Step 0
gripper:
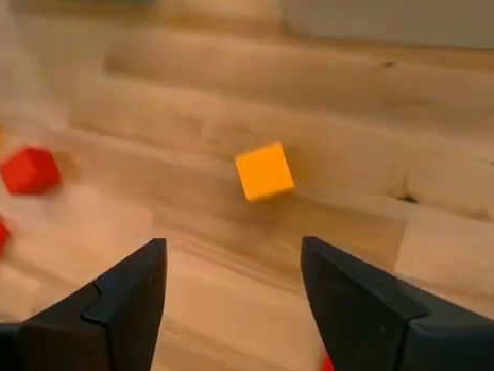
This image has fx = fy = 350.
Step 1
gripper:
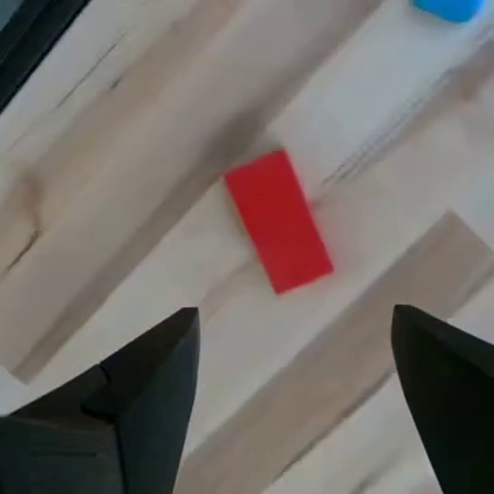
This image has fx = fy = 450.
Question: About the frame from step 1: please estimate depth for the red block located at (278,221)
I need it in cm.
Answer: Approximately 20 centimetres

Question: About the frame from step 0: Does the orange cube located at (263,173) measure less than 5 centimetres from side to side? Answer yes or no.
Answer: Yes

